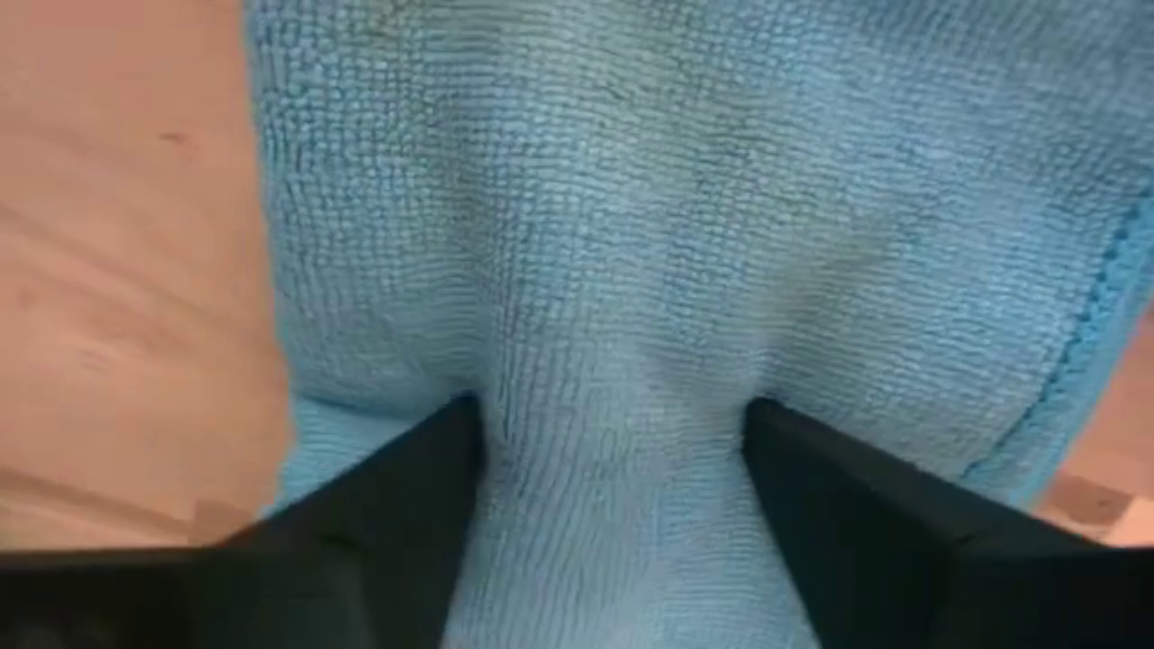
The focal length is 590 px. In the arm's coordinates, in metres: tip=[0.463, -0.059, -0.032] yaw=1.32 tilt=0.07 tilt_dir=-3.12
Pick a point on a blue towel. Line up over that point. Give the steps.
Blue towel: pixel (686, 237)
Where the gripper would land: (633, 426)
Gap right in the picture ≈ 0.006 m
Gap up in the picture ≈ 0.038 m
Picture right, in the arm's axes = (cos(yaw), sin(yaw)) = (cos(1.32), sin(1.32)) = (0.248, 0.969)
Picture up, in the arm's axes = (-sin(yaw), cos(yaw)) = (-0.969, 0.248)
Move = gap right × picture right + gap up × picture up = 0.006 × (0.248, 0.969) + 0.038 × (-0.969, 0.248) = (-0.035, 0.015) m
Goal = tip + move = (0.463, -0.059) + (-0.035, 0.015) = (0.428, -0.044) m
Length of the move = √((-0.035)² + 0.015²) = 0.038 m
Already lined up (within 0.02 m)? 0.038 ≥ 0.02, so no
